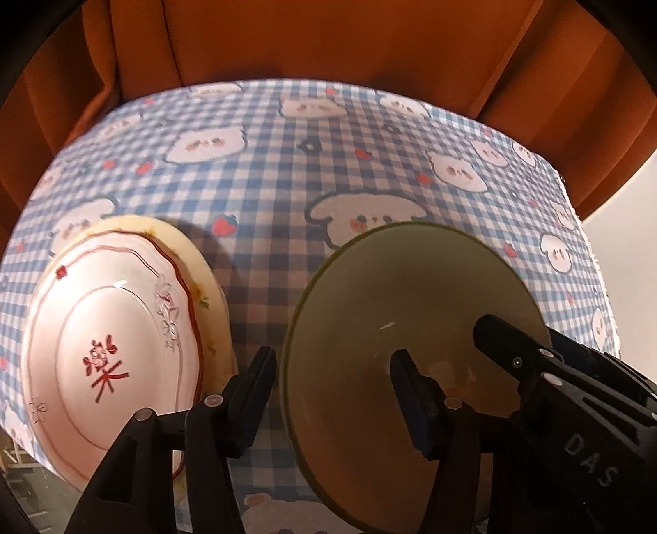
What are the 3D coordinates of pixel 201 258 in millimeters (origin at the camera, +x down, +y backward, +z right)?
(-17, -135, -77)

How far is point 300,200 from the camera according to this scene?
22.0 cm

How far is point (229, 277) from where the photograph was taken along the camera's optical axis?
0.585ft

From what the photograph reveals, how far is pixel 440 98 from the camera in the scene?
35.8 centimetres

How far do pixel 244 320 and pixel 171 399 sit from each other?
3.13 inches

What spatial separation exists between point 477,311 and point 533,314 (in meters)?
0.033

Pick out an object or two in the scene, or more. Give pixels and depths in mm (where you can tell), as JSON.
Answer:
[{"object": "orange curtain", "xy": [328, 41]}, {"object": "olive-green bowl", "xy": [410, 279], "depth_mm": 115}, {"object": "cream plate", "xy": [192, 255], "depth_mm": 135}]

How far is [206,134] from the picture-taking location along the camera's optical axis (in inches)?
9.53

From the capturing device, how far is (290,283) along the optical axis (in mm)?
186

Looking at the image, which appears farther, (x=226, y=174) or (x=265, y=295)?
(x=226, y=174)

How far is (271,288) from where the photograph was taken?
0.181 meters

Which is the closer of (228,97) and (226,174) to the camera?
(226,174)

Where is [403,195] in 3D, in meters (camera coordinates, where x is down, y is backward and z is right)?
(-0.097, -0.248, 0.076)

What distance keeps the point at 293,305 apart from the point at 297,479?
0.124 metres

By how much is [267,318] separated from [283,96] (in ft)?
1.132

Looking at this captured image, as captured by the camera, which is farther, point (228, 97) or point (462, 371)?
point (228, 97)

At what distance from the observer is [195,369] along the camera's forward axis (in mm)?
101

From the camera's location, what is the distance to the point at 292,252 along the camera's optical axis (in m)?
0.196
